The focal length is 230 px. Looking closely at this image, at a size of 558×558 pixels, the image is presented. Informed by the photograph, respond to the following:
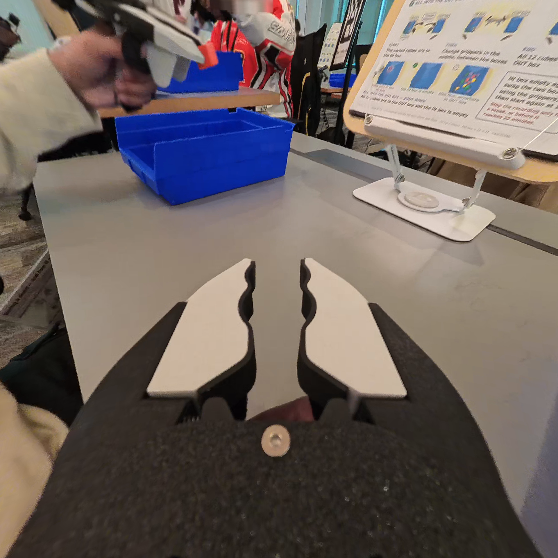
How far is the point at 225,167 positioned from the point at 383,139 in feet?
0.890

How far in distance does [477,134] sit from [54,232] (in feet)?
1.940

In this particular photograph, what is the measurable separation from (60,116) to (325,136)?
2847 millimetres

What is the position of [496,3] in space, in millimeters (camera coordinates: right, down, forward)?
(264, -335, 284)

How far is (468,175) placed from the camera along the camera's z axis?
4.508 ft

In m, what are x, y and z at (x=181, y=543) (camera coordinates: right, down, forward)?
(-0.015, 0.042, 0.037)

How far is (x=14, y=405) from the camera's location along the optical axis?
0.255 meters

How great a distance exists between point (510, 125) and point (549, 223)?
0.923 feet

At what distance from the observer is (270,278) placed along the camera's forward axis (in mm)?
293

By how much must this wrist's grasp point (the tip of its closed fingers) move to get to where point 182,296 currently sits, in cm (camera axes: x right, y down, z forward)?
(-10.9, 2.9, 12.2)

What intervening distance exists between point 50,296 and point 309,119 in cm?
156.6

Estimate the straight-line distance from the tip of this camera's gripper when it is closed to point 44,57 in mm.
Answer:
419

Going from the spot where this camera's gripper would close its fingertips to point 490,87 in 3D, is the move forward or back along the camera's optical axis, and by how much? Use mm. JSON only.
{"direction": "forward", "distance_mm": 144}

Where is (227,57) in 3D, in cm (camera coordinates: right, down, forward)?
(-16.9, -73.5, 77.5)

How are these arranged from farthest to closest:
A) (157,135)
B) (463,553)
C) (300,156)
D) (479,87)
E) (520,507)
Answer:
1. (300,156)
2. (157,135)
3. (479,87)
4. (520,507)
5. (463,553)

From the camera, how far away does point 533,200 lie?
1124mm

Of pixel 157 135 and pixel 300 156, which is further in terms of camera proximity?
pixel 300 156

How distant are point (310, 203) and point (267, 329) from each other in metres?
0.295

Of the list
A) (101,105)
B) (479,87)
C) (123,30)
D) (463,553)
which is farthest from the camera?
(101,105)

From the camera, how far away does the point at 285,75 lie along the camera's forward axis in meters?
1.195

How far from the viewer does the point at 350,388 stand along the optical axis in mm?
63

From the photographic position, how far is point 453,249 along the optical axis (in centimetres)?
35.5

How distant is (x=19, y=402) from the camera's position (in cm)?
29.0

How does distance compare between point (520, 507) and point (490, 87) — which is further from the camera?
point (490, 87)

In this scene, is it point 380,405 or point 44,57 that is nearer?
point 380,405

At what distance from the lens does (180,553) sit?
3.6 centimetres

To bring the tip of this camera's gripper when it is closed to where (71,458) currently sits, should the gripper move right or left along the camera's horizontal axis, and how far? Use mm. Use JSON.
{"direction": "left", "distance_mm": 43}
